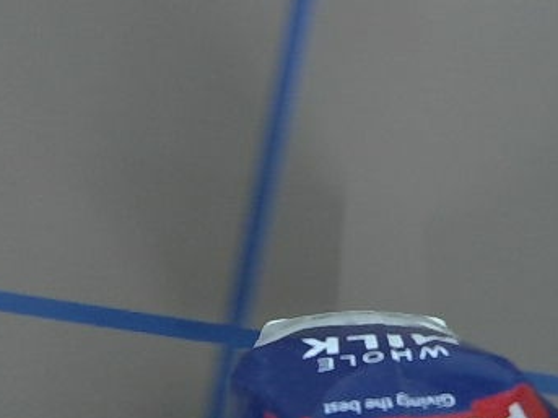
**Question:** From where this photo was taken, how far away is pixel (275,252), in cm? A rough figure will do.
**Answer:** Maybe 38 centimeters.

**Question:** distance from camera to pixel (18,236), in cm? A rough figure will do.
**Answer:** Approximately 39 centimeters.

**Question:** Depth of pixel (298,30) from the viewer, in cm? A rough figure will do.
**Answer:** That's 38 centimeters.

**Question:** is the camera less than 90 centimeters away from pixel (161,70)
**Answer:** yes

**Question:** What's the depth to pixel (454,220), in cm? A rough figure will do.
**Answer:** Its depth is about 38 centimeters.

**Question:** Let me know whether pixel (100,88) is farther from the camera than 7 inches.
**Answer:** yes

